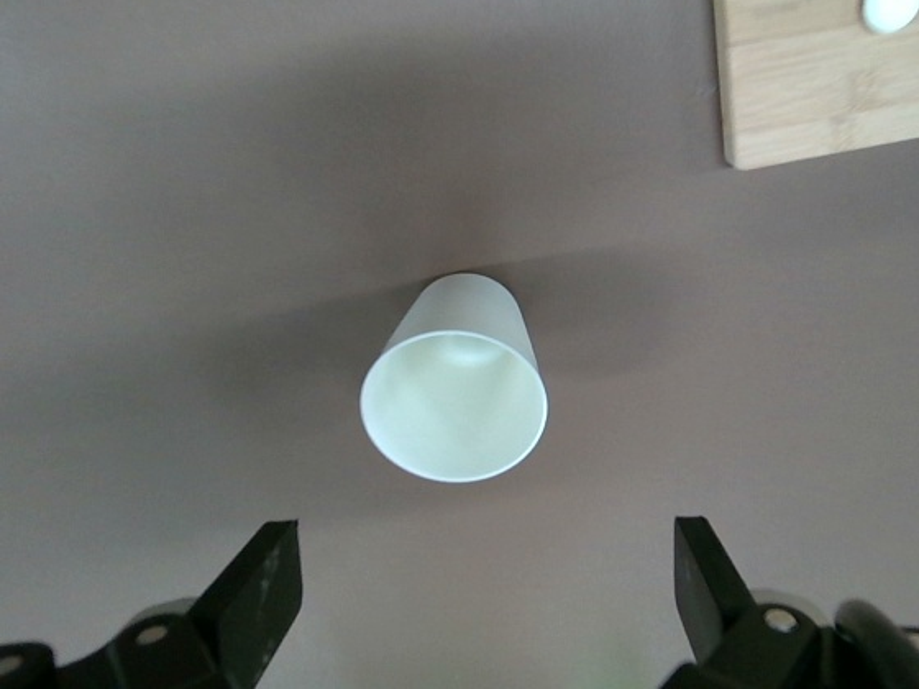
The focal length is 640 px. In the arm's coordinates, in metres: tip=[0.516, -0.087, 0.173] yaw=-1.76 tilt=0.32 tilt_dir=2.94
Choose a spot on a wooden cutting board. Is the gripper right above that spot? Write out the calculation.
Wooden cutting board: at (814, 86)
Spot straight below the gripper: (500, 332)
Offset right in the picture ≈ 0.135 m
Offset up in the picture ≈ 0.091 m
Picture right, in the arm's axes = (cos(yaw), sin(yaw)) = (cos(-1.76), sin(-1.76)) = (-0.188, -0.982)
Picture up, in the arm's axes = (-sin(yaw), cos(yaw)) = (0.982, -0.188)
Move = offset right × picture right + offset up × picture up = 0.135 × (-0.188, -0.982) + 0.091 × (0.982, -0.188) = (0.064, -0.150) m
Goal = tip + move = (0.516, -0.087) + (0.064, -0.150) = (0.580, -0.237) m
Distance to move = √(0.064² + (-0.150)²) = 0.163 m
Lined up (within 0.02 m)? 0.163 ≥ 0.02, so no
